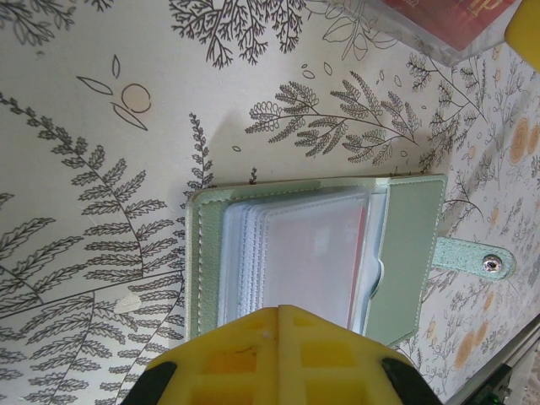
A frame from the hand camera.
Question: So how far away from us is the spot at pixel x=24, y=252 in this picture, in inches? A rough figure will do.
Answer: about 3 inches

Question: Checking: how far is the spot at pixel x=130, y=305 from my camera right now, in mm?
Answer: about 96 millimetres

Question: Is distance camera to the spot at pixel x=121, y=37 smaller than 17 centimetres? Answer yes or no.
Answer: yes

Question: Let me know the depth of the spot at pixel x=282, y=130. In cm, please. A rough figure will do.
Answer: about 12 centimetres

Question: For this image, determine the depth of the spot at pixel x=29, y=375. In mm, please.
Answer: about 84 millimetres

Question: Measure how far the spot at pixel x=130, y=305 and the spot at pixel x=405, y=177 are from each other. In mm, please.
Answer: about 132 millimetres

